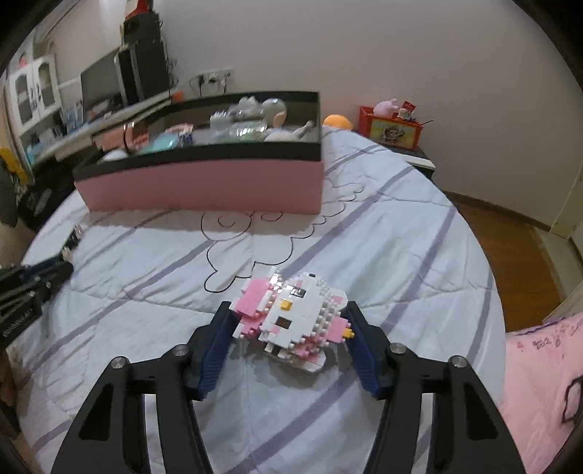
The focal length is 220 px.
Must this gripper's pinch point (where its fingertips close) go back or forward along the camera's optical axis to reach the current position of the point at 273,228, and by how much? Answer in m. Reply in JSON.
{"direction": "forward", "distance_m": 0.031}

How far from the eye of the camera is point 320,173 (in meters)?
0.146

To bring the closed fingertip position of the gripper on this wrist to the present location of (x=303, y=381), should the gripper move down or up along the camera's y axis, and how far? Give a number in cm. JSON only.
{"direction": "down", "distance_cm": 2.5}

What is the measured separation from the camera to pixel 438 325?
0.104 meters

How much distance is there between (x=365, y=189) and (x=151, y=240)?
0.190 metres

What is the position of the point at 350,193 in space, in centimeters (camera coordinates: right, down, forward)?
(5.6, -5.0, 18.8)

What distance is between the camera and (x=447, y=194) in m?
1.351

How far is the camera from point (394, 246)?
0.474ft

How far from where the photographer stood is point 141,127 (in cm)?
21.1

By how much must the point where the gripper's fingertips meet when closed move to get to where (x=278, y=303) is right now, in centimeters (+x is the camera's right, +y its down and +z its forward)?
(-0.5, -1.3, -3.2)

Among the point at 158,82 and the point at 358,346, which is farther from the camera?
the point at 158,82

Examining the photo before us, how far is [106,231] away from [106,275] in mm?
63

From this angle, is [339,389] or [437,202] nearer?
[339,389]

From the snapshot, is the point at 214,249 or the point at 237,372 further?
the point at 214,249

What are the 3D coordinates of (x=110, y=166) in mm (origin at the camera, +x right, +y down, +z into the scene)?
(-166, -79, 152)

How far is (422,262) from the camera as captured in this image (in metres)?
0.134

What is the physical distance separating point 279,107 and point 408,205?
0.219 m

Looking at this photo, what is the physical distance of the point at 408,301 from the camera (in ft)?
0.382

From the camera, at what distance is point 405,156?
36.85 inches

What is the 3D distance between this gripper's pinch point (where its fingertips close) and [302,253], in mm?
38

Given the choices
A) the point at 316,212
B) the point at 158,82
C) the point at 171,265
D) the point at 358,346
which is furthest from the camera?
the point at 158,82

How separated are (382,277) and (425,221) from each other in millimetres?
79

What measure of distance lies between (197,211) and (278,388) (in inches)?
5.88

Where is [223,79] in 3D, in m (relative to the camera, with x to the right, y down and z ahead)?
(-0.367, -0.986, 0.987)

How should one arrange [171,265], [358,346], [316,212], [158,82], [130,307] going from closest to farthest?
[358,346] < [130,307] < [171,265] < [316,212] < [158,82]

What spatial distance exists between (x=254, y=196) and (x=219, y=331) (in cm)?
10.8

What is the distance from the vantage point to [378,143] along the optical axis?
3.325 ft
